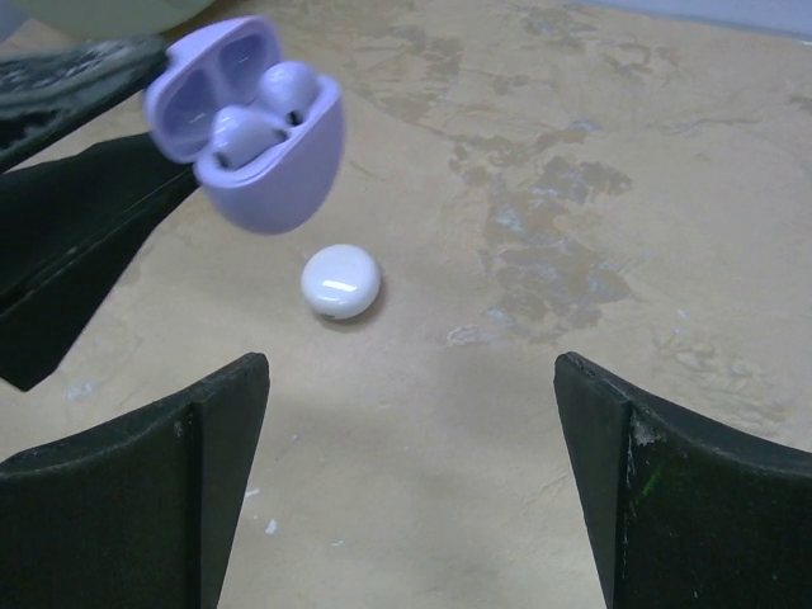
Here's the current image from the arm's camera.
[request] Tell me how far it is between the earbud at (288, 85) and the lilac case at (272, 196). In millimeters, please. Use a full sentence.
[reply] The actual distance between the earbud at (288, 85) and the lilac case at (272, 196) is close to 30 mm.
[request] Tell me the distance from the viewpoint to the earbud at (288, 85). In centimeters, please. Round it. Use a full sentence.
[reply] The distance from the camera to the earbud at (288, 85) is 13 cm.
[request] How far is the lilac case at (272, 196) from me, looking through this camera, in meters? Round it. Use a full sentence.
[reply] The estimated depth of the lilac case at (272, 196) from the camera is 0.12 m.
